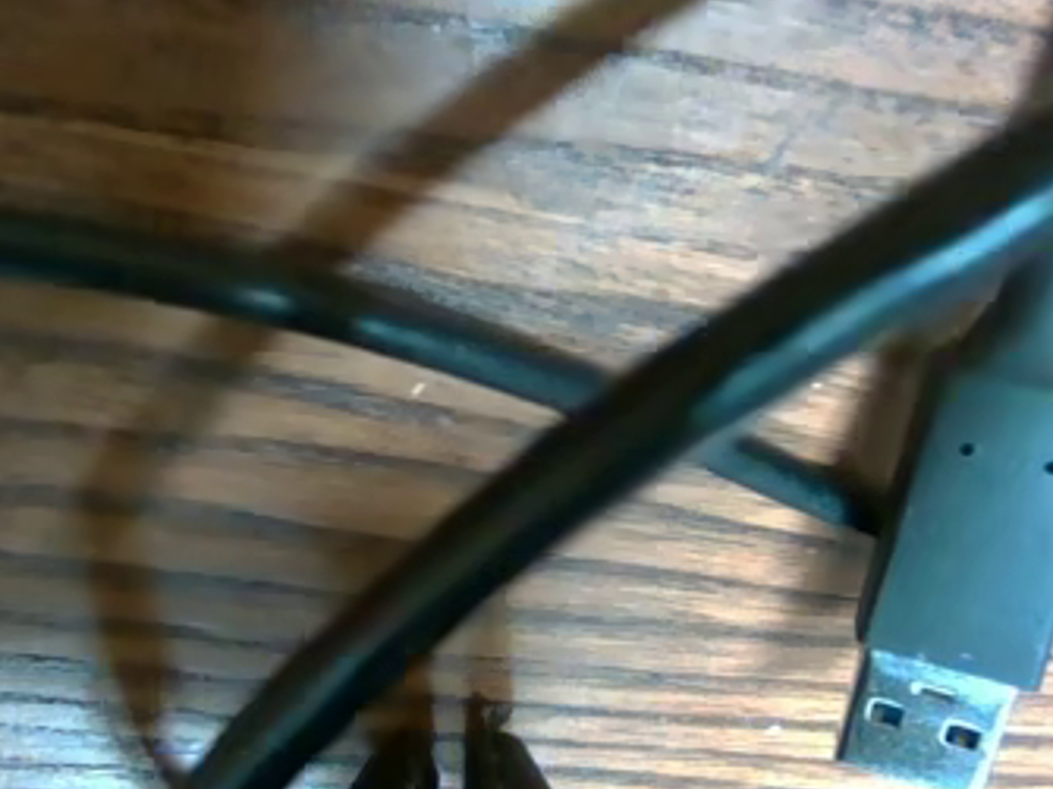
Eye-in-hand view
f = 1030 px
### How wide do my fingers need to spread to hold the small connector @ (x=928, y=715)? Answer in cm.
1.2

### The small connector @ (x=928, y=715) — depth? Answer in cm.
8.7

